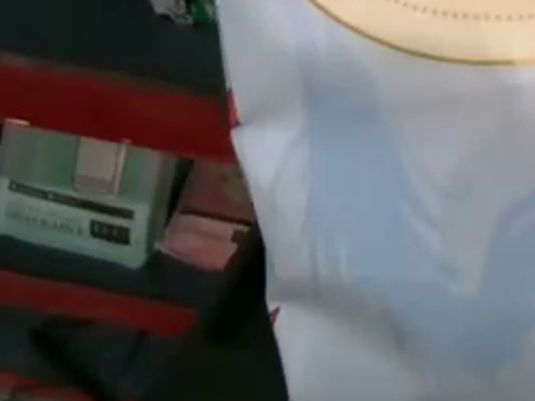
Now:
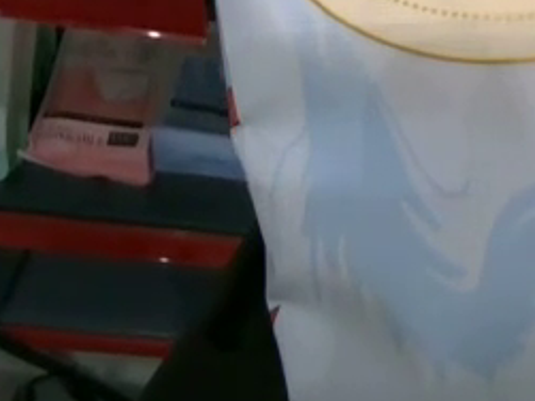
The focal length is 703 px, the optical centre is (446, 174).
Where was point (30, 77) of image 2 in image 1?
[172, 177]
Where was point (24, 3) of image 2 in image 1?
[189, 143]
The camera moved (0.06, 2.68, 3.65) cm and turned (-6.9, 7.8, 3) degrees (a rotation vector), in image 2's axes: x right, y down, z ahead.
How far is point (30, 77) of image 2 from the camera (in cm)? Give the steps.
Match in image 1: (172, 177)
Lens distortion: small
Corrected for the turn = (172, 177) rotated by (6.9, -7.8, -3) degrees = (51, 107)
Parallax in y = 107 − 77 = 30 px
Pixels from centre = 107 − 174 = -67 px
Depth = (focal length × move down − pixels from centre × move ahead) ÷ parallax = (703 × 2.68 − (-67) × 3.65) ÷ 30 = (1884.04 − (-244.55)) ÷ 30 = 2128.59 ÷ 30 = 71.0 cm
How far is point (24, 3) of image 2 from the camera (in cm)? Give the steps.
Match in image 1: (189, 143)
Lens distortion: small
Corrected for the turn = (189, 143) rotated by (6.9, -7.8, -3) degrees = (66, 70)
Parallax in y = 70 − 3 = 67 px
Pixels from centre = 70 − 174 = -104 px
Depth = (focal length × move down − pixels from centre × move ahead) ÷ parallax = (703 × 2.68 − (-104) × 3.65) ÷ 67 = (1884.04 − (-379.6)) ÷ 67 = 2263.64 ÷ 67 = 33.8 cm
